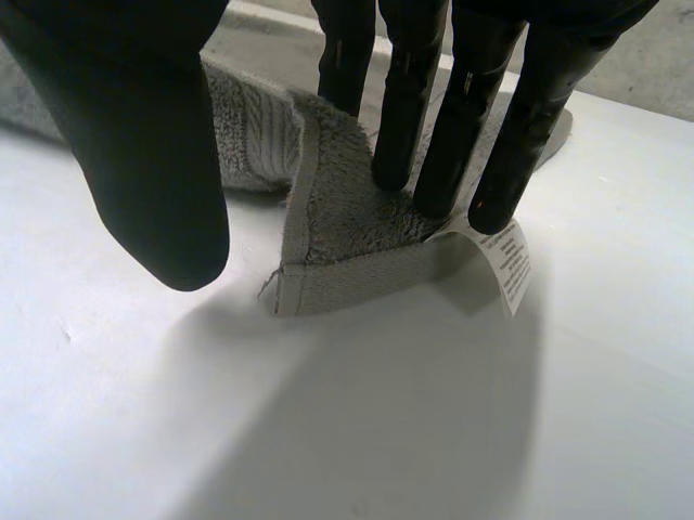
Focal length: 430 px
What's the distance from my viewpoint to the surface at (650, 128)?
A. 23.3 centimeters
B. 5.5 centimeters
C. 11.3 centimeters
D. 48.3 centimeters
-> D
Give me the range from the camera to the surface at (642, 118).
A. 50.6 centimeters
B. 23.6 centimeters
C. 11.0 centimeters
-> A
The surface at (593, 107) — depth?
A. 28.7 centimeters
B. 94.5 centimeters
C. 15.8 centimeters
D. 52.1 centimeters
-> D
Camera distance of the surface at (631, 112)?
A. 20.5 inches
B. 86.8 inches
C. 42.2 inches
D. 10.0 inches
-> A
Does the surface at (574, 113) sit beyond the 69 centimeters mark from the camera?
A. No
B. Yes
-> A
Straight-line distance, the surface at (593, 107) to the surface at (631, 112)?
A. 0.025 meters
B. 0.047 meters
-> B
